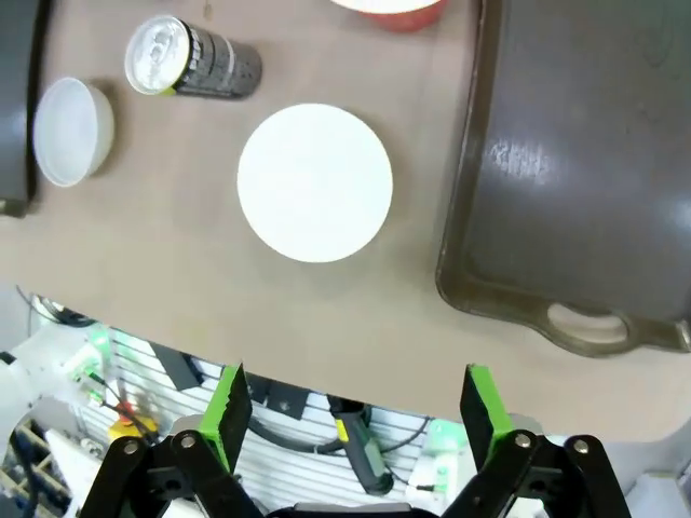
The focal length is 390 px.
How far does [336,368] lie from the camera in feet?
1.219

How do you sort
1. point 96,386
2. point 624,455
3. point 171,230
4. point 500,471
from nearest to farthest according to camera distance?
point 500,471 → point 171,230 → point 96,386 → point 624,455

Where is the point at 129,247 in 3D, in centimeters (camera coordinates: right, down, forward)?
(-24.0, -2.1, 37.7)

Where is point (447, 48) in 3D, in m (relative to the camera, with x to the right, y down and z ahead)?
(0.073, -0.166, 0.259)

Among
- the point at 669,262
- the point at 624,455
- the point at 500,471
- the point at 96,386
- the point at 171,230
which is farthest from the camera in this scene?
the point at 624,455

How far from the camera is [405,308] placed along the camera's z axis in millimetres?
335

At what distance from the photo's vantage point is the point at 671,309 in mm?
278

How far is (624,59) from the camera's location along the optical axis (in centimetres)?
22.3

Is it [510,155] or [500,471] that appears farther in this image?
[510,155]

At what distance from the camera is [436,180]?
0.968ft

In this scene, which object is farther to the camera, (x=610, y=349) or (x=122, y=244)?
(x=122, y=244)

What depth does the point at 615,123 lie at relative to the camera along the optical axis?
9.58 inches

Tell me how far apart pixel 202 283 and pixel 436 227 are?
23.0 cm

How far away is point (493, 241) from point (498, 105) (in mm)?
107

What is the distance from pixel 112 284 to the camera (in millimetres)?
401

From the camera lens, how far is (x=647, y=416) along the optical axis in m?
0.318

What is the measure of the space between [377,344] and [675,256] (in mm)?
290

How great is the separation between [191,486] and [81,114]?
1.222 feet

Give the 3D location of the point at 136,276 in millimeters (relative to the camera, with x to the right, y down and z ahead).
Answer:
(-237, 10, 388)

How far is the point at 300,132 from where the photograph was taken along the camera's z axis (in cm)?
25.5

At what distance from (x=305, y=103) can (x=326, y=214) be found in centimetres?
9.9

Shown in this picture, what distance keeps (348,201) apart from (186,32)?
0.505ft

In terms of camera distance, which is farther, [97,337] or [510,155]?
[97,337]
